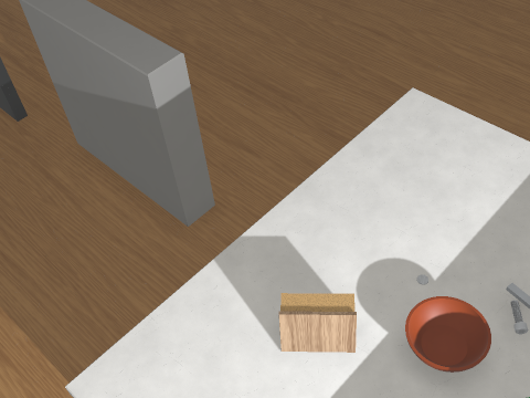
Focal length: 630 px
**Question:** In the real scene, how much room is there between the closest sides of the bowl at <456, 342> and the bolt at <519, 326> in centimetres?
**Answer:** ~5.8 cm.

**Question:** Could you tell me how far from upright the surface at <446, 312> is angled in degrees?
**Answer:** ~33 degrees.

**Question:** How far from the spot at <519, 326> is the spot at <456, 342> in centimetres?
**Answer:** ~9.7 cm.

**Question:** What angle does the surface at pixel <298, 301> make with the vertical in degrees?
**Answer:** ~90 degrees.

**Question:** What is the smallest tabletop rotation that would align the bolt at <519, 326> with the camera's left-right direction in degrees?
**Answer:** ~87 degrees.

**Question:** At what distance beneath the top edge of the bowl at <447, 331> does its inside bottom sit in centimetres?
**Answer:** ~3.9 cm.

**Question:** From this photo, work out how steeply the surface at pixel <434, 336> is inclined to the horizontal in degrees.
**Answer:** ~0 degrees.

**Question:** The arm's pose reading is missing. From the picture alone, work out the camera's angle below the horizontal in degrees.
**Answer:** ~48 degrees.

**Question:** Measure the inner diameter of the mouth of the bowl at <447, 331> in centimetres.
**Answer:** ~11.3 cm.

